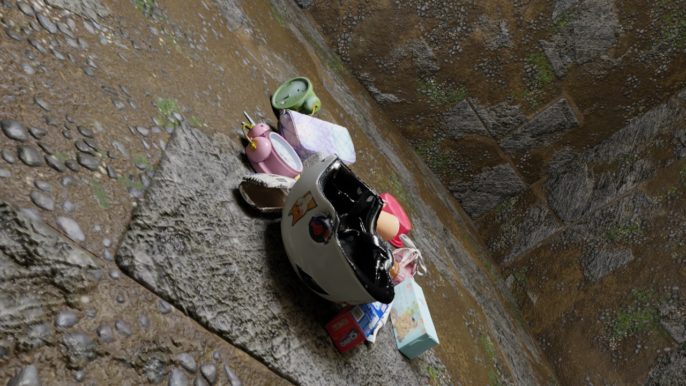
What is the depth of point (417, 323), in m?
1.058
